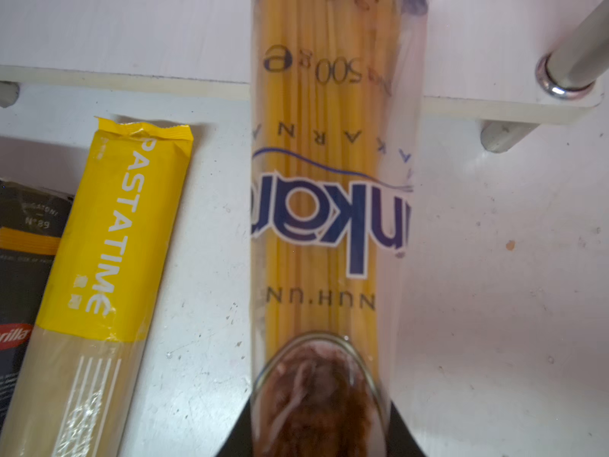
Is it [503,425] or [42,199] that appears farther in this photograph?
[42,199]

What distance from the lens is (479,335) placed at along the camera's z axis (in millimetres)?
180

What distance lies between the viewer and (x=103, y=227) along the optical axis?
0.19 meters

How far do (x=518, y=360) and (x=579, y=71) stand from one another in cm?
17.0

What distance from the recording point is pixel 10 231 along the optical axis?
177 mm

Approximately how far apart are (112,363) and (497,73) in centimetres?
29.8

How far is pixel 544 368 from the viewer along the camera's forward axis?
0.17 m

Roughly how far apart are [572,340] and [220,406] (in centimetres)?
25.3

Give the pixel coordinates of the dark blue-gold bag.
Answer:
(327, 198)

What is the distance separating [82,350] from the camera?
177 millimetres

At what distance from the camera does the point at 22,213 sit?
0.18 metres

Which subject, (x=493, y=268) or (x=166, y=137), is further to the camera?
(x=166, y=137)

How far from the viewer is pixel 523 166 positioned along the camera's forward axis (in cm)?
19.7

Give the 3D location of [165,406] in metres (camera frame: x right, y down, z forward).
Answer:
(-0.101, 0.122, 0.191)

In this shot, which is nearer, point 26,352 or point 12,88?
point 26,352

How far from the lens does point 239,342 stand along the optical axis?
7.58 inches

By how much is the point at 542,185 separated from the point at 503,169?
0.03 m

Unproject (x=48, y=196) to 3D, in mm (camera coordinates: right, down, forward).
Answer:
(-192, -23, 200)
